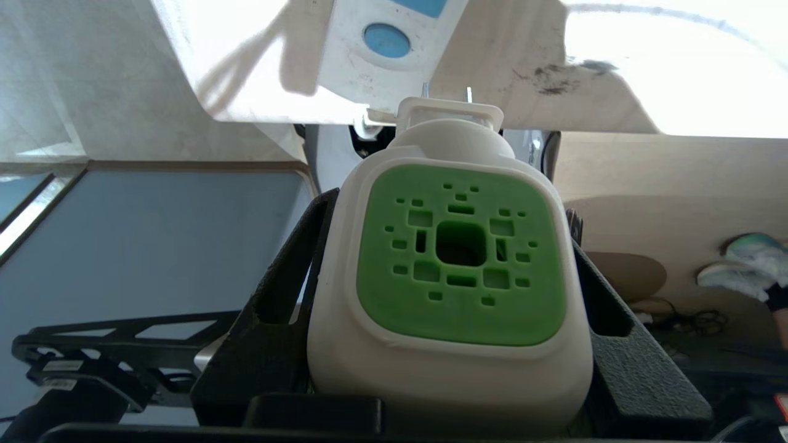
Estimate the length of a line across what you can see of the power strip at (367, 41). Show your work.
Physical size ≈ 6.7 cm
Endpoints: (327, 32), (439, 59)
Apparent size = √((439 − 327)² + (59 − 32)²) = 115 px
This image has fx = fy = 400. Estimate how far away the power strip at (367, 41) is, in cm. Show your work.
Distance from the camera = focal length × physical size ÷ apparent size = 400 × 6.7 ÷ 115 = 23.3 cm
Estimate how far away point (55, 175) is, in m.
1.35
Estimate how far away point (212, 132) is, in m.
1.33
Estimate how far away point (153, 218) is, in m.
1.23
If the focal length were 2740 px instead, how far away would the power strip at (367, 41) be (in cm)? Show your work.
Distance from the camera = focal length × physical size ÷ apparent size = 2740 × 6.7 ÷ 115 = 159.6 cm
